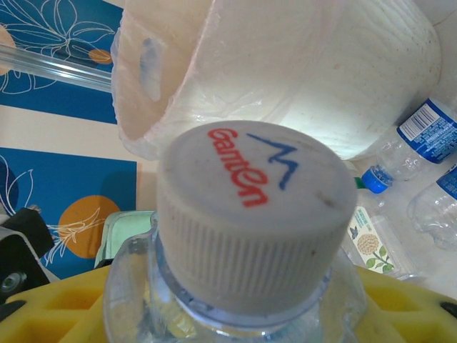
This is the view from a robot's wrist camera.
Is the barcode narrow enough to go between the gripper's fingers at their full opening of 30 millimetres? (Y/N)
Y
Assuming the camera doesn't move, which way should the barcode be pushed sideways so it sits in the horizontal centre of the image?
left
